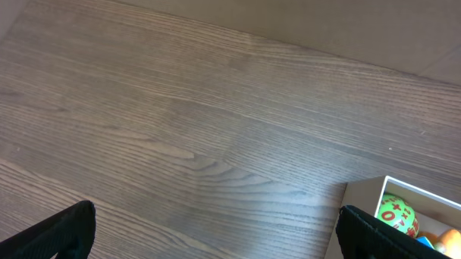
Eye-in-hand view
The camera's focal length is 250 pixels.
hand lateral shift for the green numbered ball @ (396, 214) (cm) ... 22.3 to the right
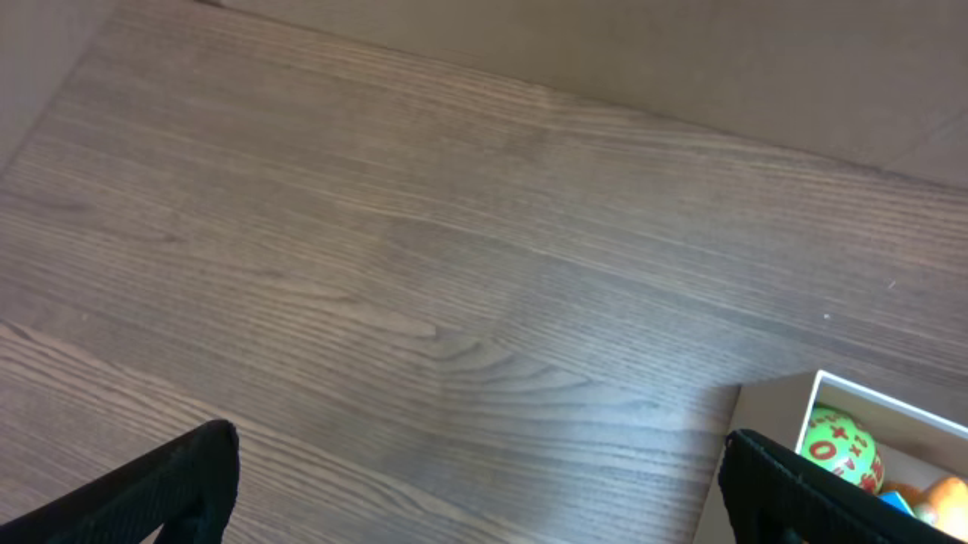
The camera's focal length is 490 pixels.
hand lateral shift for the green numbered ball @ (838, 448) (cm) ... 22.3 to the right
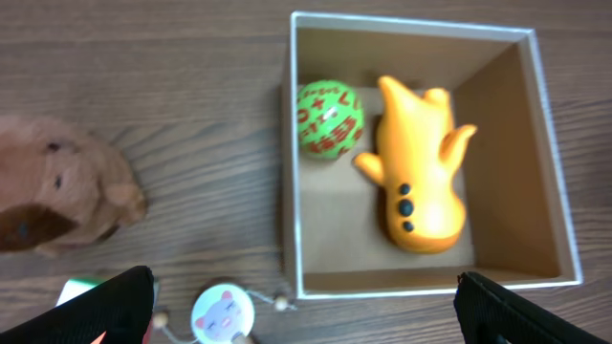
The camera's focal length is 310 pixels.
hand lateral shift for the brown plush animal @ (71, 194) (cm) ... 13.6 to the left
